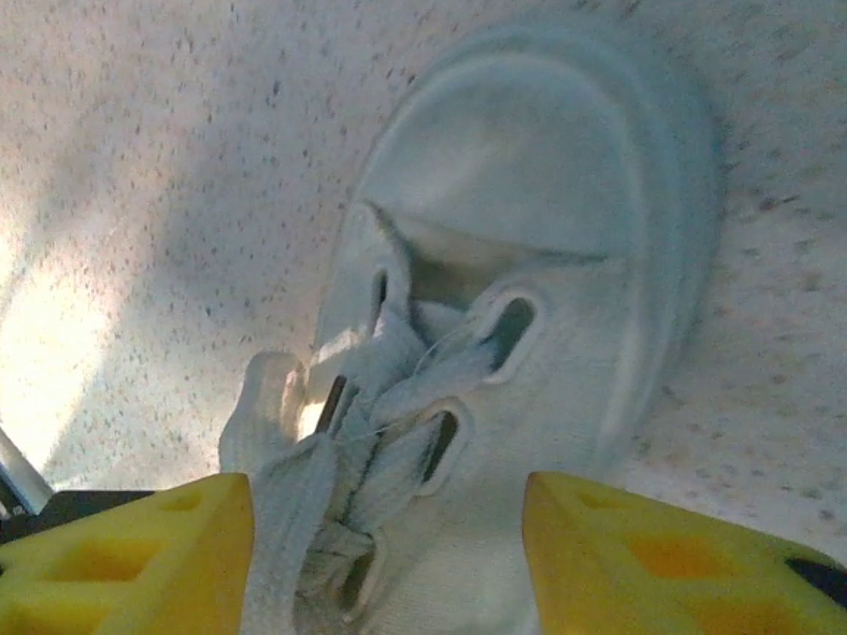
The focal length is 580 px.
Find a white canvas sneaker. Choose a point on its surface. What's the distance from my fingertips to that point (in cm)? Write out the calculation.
Where the fingertips would meet: pixel (387, 502), depth: about 9.3 cm
White canvas sneaker: pixel (528, 234), depth: about 12.1 cm
Ahead = object depth - fingertip depth = 12.1 - 9.3 = 2.8 cm
Right of the fingertips: about 3.0 cm
Down from the fingertips: about -4.6 cm
Distance = sqrt(ahead^2 + right^2 + down^2) = sqrt(2.8^2 + 3.0^2 + (-4.6)^2) = 6.2 cm
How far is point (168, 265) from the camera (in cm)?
27.9
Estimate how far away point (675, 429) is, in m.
0.157
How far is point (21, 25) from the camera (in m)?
0.331
